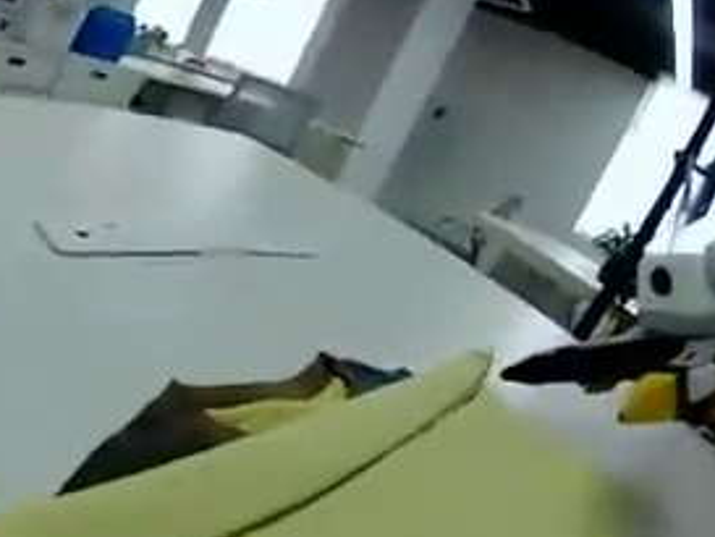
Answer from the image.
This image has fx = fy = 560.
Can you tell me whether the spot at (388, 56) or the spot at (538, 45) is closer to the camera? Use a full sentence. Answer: Out of the spot at (388, 56) and the spot at (538, 45), closest to the camera is the spot at (388, 56).
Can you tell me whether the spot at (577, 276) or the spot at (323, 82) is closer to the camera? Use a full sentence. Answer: Out of the spot at (577, 276) and the spot at (323, 82), closest to the camera is the spot at (577, 276).
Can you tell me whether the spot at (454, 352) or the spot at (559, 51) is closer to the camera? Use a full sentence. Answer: Out of the spot at (454, 352) and the spot at (559, 51), closest to the camera is the spot at (454, 352).
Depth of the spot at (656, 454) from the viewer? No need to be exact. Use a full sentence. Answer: From the lens, the spot at (656, 454) is about 53 cm away.
